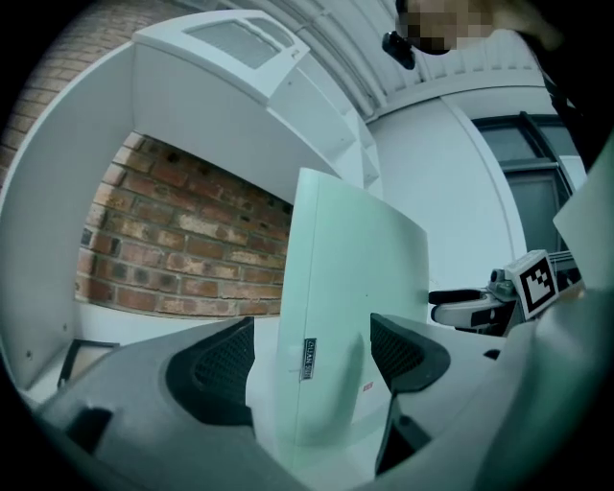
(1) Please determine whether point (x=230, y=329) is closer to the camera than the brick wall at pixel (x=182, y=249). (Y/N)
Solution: Y
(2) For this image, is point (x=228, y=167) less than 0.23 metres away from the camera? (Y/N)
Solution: N
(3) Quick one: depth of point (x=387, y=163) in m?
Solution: 1.044 metres or so.
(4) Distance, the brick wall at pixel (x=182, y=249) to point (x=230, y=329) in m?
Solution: Close to 0.413 metres.
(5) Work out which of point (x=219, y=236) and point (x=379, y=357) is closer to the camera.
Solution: Point (x=379, y=357), I think.
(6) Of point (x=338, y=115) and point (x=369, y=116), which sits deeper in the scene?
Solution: That's point (x=369, y=116).
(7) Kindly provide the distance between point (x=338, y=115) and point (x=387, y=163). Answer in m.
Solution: Straight line: 0.821 metres.
